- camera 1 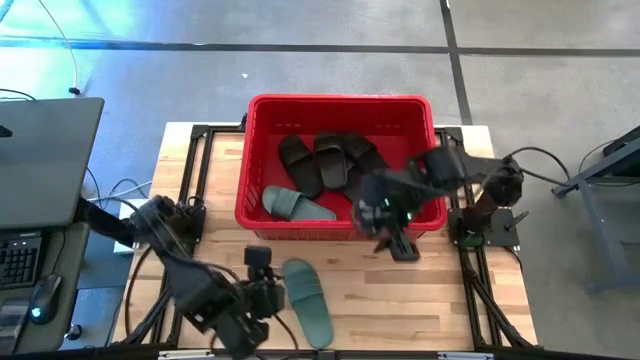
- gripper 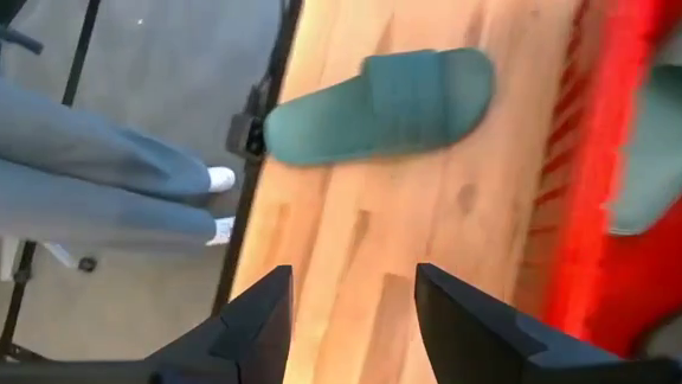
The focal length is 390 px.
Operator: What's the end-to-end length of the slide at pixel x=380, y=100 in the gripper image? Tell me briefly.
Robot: Along its longest axis, the slide at pixel x=380, y=100 in the gripper image measures 25.3cm.
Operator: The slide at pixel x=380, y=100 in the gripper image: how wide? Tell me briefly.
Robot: The true width of the slide at pixel x=380, y=100 in the gripper image is 10.1cm.
